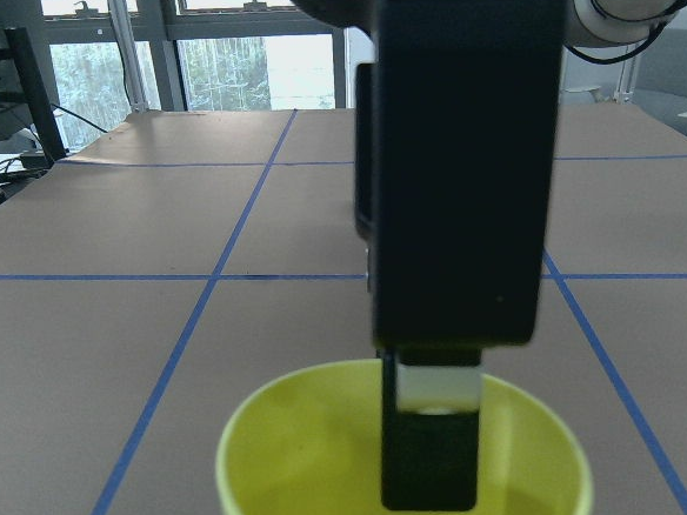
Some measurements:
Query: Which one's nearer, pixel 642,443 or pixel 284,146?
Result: pixel 642,443
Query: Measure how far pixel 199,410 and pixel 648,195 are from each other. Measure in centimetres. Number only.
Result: 72.6
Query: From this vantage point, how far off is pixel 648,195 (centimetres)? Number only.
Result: 82.7
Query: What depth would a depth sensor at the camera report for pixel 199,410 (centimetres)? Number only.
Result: 45.8
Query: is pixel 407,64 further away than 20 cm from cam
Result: No
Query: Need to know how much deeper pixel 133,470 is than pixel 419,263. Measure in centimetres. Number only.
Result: 31.0
